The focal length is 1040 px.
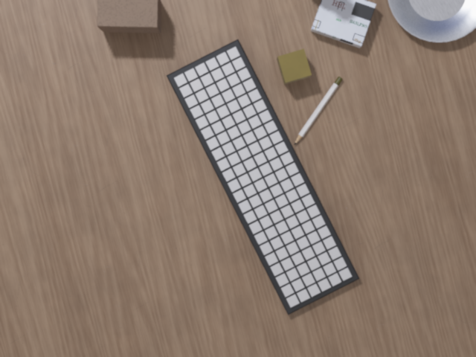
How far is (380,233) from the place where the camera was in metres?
1.699

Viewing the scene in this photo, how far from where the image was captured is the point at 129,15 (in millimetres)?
1616

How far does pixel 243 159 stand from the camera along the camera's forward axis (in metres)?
1.679

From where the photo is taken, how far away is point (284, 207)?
168.4 centimetres

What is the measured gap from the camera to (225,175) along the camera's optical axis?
168.0 cm

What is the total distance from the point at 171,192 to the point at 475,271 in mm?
512

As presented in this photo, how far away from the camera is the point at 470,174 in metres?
1.697

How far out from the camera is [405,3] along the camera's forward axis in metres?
1.684

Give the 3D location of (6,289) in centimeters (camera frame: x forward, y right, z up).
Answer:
(170.0, -37.7, -18.1)

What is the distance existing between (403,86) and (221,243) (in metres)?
0.391

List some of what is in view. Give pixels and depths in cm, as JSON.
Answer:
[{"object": "box", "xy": [343, 20], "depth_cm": 166.4}, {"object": "pencil", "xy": [318, 108], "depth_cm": 168.6}]

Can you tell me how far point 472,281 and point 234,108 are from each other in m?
0.478

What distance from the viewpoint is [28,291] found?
1.700m

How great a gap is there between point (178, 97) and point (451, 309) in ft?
1.837

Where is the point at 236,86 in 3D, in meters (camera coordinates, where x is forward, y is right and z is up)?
(1.677, -0.002, 0.148)
